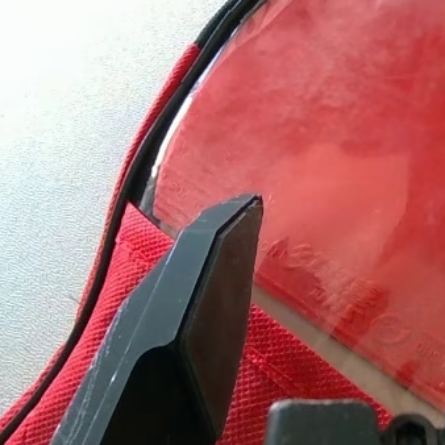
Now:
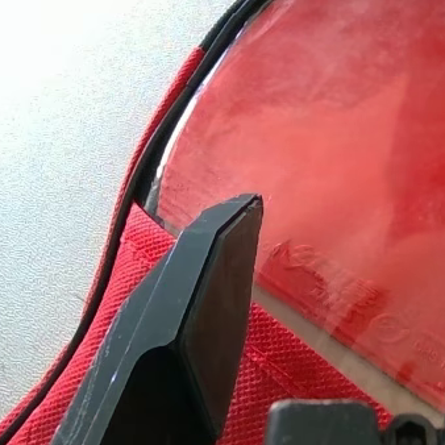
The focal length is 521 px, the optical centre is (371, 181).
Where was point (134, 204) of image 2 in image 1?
[129, 204]
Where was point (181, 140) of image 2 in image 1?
[176, 139]
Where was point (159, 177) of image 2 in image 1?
[155, 176]
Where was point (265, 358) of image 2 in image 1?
[264, 360]
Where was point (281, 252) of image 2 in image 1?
[279, 252]
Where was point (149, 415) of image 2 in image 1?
on the gripper
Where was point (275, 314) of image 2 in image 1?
[273, 314]
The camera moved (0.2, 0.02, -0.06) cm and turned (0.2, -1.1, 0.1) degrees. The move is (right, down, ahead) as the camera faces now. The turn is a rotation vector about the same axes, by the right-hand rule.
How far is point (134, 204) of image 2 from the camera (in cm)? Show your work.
In image 1: (129, 204)
Lens distortion: small
With the camera's turn undone = (129, 204) rotated by (-0.2, 1.1, -0.1) degrees = (141, 206)
Disparity in x = 141 - 134 = 7 px, too small to triangulate
Depth ~ 14.0 cm
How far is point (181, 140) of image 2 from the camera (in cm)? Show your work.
In image 1: (176, 139)
Lens distortion: small
With the camera's turn undone = (176, 139) rotated by (-0.2, 1.1, -0.1) degrees = (187, 141)
Disparity in x = 187 - 181 = 6 px, too small to triangulate
Depth ~ 14.7 cm
